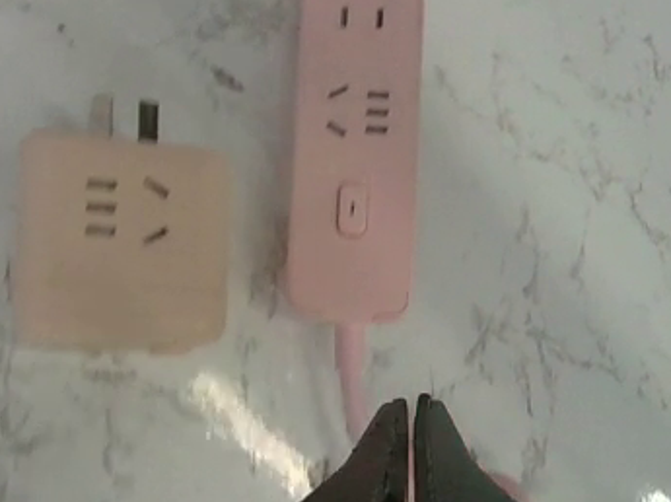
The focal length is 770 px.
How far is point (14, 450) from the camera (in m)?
0.243
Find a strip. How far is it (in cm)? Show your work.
Location: (360, 90)
Opposite edges: (298, 84), (420, 92)
Size in the image = sqrt((420 - 298)**2 + (92 - 84)**2) = 122 px
Physical size ~ 4.6 cm
Distance from the camera = focal length * physical size / size in the image = 770 * 4.6 / 122 = 29.0 cm
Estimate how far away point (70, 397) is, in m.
0.251
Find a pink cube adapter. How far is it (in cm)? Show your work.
Location: (117, 236)
Opposite edges: (116, 350), (126, 138)
Size in the image = sqrt((126 - 116)**2 + (350 - 138)**2) = 212 px
Physical size ~ 5.9 cm
Distance from the camera = focal length * physical size / size in the image = 770 * 5.9 / 212 = 21.4 cm
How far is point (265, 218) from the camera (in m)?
0.285
